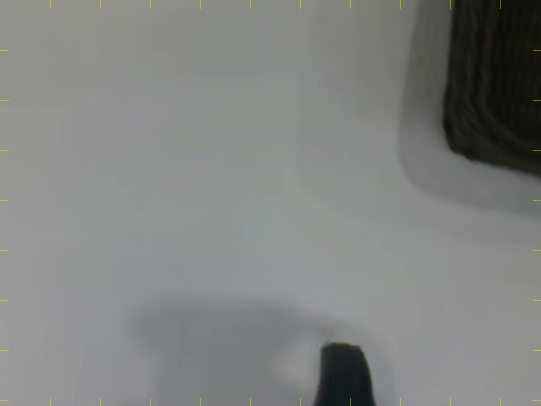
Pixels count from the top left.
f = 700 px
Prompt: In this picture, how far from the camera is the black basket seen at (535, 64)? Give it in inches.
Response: It's roughly 18.0 inches from the lens.

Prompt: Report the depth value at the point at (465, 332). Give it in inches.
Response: I'd estimate 17.5 inches.

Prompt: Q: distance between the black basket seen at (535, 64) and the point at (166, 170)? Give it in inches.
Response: Roughly 9.8 inches.

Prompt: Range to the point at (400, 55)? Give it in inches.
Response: Close to 18.7 inches.

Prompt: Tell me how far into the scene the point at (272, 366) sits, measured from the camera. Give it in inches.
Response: The depth is 17.3 inches.

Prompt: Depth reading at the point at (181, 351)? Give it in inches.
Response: The camera is 17.3 inches from the point at (181, 351).

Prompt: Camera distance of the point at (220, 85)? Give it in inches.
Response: Estimated at 18.5 inches.

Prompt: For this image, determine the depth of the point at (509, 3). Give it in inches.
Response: About 18.3 inches from the camera.

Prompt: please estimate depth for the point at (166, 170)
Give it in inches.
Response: Roughly 18.1 inches.

